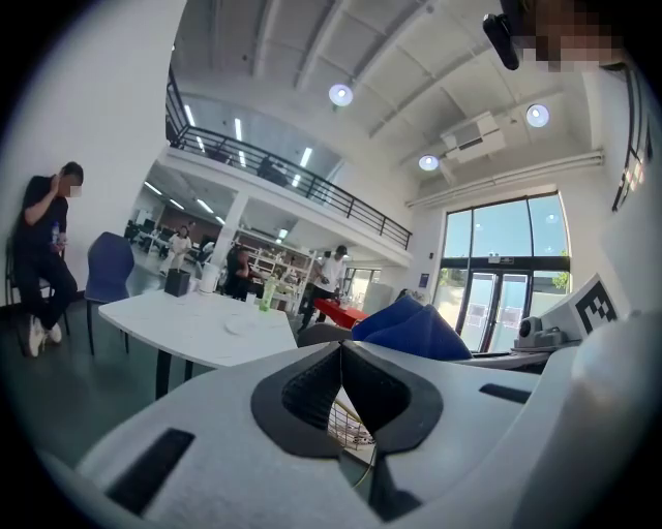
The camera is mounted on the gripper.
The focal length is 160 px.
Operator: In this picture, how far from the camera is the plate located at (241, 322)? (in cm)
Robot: 62.5
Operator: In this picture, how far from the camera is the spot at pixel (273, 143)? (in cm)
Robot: 510.1
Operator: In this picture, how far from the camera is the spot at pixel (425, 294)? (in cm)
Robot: 422.8
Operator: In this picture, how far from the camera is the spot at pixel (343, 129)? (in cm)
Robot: 416.9
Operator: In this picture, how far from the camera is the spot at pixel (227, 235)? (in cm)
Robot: 294.3
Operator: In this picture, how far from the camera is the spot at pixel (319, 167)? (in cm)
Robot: 608.5
